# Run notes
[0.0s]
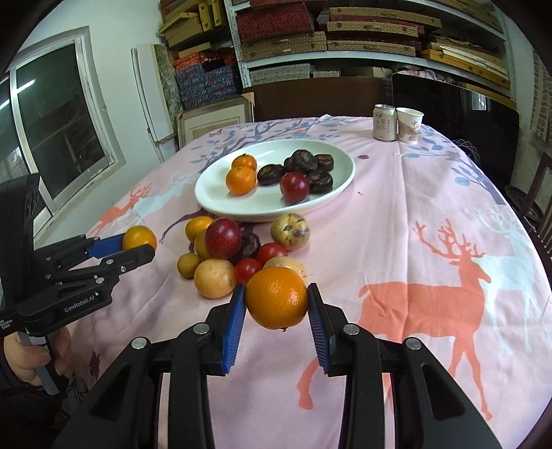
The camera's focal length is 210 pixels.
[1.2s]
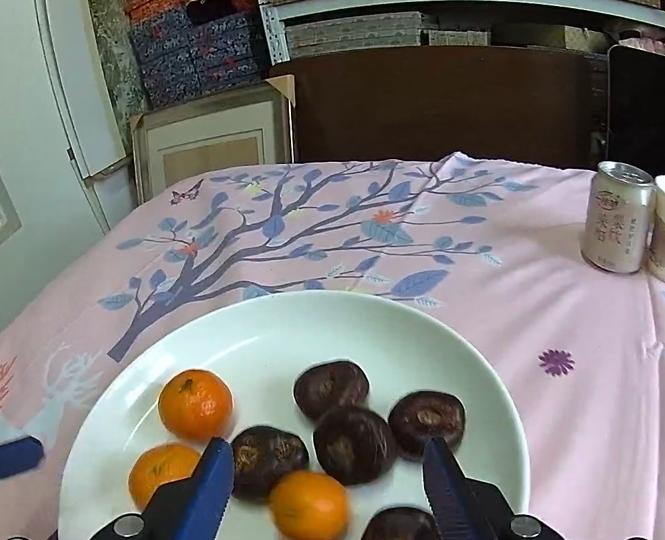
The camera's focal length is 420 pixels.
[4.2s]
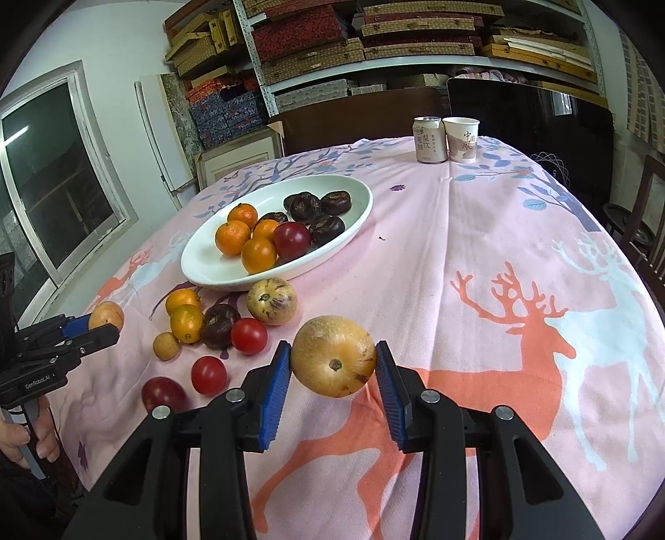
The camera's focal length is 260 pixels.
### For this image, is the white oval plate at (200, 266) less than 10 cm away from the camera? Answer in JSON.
{"result": false}

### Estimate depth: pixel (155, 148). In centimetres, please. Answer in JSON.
{"result_cm": 109.9}

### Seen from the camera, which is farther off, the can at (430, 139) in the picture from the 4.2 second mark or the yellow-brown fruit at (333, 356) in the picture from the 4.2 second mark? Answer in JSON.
{"result": "can"}

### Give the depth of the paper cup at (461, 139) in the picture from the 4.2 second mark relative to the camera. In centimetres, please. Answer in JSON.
{"result_cm": 37.2}

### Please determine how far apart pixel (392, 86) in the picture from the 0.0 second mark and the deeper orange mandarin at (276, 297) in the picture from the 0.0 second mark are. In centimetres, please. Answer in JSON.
{"result_cm": 125.3}

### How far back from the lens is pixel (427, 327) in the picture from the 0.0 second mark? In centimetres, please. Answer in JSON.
{"result_cm": 13.3}

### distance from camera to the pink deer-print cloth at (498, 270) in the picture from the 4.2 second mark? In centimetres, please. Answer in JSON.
{"result_cm": 19.3}

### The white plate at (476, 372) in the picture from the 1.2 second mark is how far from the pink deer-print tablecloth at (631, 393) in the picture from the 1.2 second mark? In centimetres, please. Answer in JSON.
{"result_cm": 11.7}

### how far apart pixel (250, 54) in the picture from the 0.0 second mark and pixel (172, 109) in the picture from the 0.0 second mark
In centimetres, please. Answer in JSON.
{"result_cm": 76.8}

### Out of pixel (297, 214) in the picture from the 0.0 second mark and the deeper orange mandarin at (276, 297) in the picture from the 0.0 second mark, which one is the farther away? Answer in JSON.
{"result": "pixel (297, 214) in the picture from the 0.0 second mark"}

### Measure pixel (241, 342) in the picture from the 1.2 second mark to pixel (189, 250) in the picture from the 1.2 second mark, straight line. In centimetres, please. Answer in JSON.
{"result_cm": 22.5}

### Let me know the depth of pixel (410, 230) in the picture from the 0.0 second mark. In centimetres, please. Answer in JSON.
{"result_cm": 22.0}

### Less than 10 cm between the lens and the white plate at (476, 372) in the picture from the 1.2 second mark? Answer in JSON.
{"result": false}

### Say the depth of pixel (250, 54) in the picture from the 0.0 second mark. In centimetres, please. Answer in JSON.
{"result_cm": 96.9}

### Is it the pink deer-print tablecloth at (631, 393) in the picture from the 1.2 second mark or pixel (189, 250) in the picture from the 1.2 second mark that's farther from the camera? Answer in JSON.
{"result": "pixel (189, 250) in the picture from the 1.2 second mark"}

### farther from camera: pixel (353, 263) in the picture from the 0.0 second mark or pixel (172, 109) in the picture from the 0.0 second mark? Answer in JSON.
{"result": "pixel (172, 109) in the picture from the 0.0 second mark"}

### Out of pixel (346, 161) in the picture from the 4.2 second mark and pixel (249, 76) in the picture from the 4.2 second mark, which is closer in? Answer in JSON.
{"result": "pixel (346, 161) in the picture from the 4.2 second mark"}

